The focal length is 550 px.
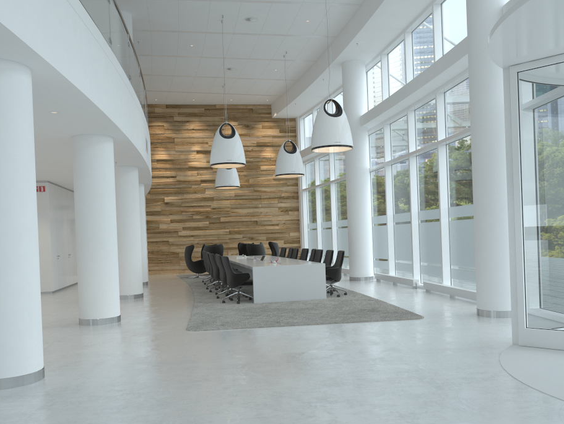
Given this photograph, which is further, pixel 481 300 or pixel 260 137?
pixel 260 137

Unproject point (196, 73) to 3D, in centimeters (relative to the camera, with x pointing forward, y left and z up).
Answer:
(1806, 277, 448)

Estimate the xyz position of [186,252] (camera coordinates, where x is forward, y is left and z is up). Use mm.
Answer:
(18757, 3288, -1393)

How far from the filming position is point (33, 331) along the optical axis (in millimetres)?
5290

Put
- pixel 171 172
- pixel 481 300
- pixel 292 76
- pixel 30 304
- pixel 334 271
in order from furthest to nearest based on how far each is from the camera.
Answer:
pixel 171 172, pixel 292 76, pixel 334 271, pixel 481 300, pixel 30 304

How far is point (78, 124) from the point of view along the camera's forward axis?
8.25 meters

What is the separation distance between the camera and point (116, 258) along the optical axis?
362 inches

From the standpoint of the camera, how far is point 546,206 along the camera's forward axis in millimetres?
5954

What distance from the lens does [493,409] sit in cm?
397

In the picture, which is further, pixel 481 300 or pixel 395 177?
pixel 395 177

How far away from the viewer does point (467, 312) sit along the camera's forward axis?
869 cm

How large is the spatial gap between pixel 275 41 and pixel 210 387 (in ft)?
40.4

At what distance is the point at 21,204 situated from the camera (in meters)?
5.28

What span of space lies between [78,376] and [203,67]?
532 inches

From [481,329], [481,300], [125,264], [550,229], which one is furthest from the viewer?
[125,264]

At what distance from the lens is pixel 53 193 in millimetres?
15650

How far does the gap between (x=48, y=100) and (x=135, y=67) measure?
489 cm

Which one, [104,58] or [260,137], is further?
[260,137]

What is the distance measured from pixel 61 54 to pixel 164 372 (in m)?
3.45

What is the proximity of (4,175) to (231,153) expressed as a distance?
812 centimetres

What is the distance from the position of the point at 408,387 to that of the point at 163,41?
1285cm

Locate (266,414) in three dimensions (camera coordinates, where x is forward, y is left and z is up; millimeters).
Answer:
(4051, 116, -1518)

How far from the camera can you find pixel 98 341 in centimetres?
738
